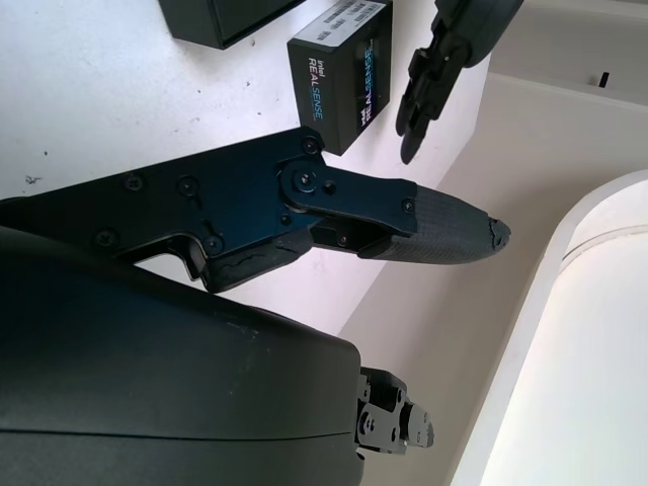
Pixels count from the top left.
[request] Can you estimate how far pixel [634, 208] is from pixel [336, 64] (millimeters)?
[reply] As the crow flies, pixel [336, 64] to pixel [634, 208] is 915 mm.
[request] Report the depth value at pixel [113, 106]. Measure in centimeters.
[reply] From the lens, pixel [113, 106] is about 21 cm away.
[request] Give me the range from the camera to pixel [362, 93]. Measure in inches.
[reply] The estimated depth of pixel [362, 93] from the camera is 14 in.
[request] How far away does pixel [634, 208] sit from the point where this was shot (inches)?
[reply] The z-distance from the camera to pixel [634, 208] is 36 in.
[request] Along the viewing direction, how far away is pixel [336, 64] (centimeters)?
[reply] Seen from the camera, pixel [336, 64] lies at a depth of 30 cm.
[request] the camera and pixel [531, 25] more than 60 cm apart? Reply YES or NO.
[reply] YES.
